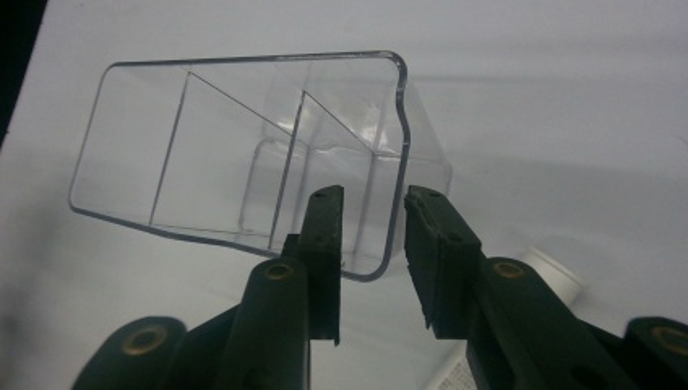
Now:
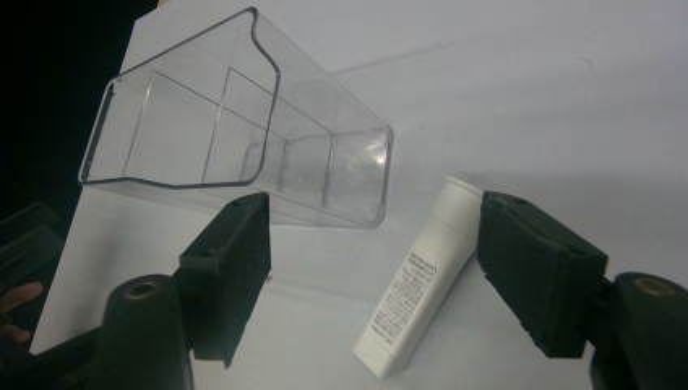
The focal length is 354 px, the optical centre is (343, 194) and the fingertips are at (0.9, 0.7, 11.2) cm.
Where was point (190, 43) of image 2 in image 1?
[271, 63]
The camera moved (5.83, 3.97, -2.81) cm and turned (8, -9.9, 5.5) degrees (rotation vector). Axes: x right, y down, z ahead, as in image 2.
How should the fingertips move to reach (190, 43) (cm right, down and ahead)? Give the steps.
In image 1: (271, 63)
Lens distortion: small
Corrected for the turn = (271, 63) rotated by (-8, 9.9, -5.5) degrees = (326, 123)
Shift in x = 326 − 190 = 136 px
Pixels from centre = 326 − 343 = -17 px
Depth = (focal length × move right − pixels from centre × move ahead) / shift = (354 × 5.83 − (-17) × (-2.81)) / 136 = (2063.82 − 47.77) / 136 = 2016.05 / 136 = 14.8 cm
Right of the camera = (x − centre x) × depth / focal length = (190 − 343) × 14.8 / 354 = -6.4 cm
Down from the camera = (y − centre y) × depth / focal length = (43 − 194) × 14.8 / 354 = -6.3 cm
Offset = (right, down, depth) − fingertips = (-6.4, -6.3, 14.8) − (0.9, 0.7, 11.2) = (-7.3, -7.0, 3.6) cm
Between the fingers? no
